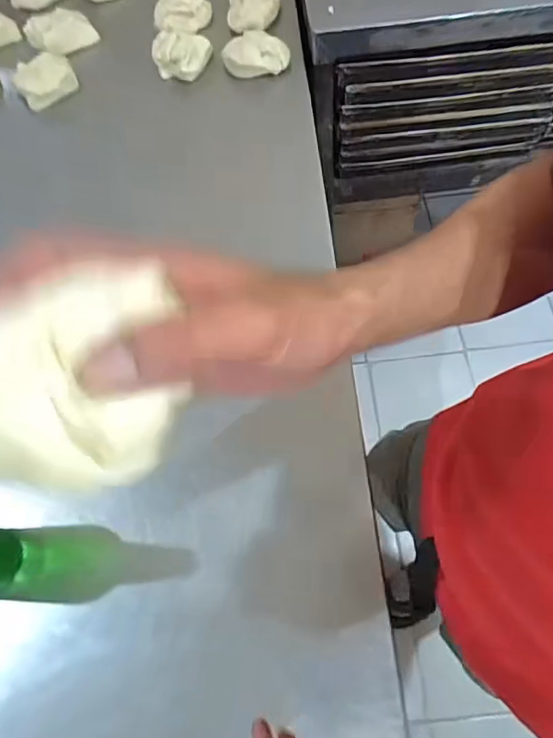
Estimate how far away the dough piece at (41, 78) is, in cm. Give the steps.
Edge pixels: (18, 93), (71, 66)
Actual span ≈ 10.0 cm
Span in pixels = sqrt((71 - 18)^2 + (93 - 66)^2) = 59 px
Focal length ≈ 510 px
Distance = focal length * actual span / span in pixels = 510 * 10.0 / 59 = 86.4 cm
